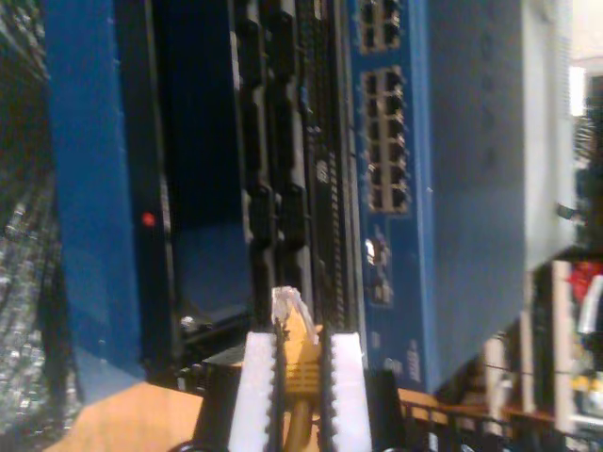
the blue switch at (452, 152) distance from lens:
0.379 m
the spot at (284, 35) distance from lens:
0.372 m
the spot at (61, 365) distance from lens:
0.405 m
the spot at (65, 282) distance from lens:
0.417 m
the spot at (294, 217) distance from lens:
0.386 m
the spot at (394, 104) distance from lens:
0.347 m
